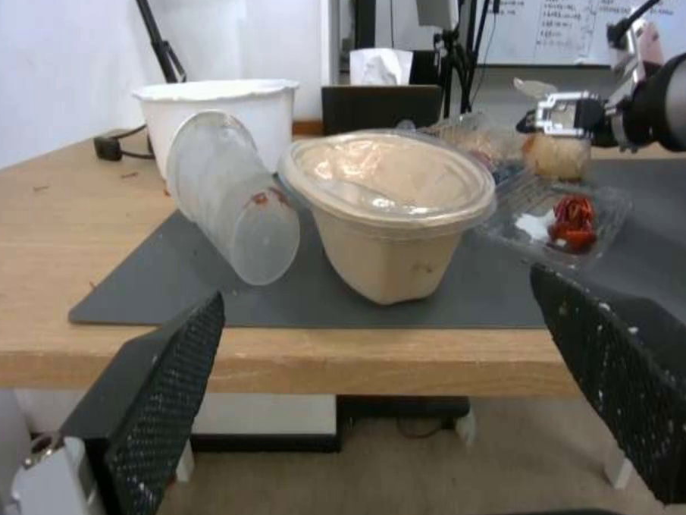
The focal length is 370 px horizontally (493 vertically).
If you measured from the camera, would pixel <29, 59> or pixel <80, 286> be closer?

pixel <80, 286>

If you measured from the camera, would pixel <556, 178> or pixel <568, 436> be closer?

pixel <556, 178>

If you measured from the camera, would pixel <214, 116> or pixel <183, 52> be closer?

pixel <214, 116>

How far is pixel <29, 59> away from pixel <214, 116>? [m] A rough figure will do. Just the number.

0.74

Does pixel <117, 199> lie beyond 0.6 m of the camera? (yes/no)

no

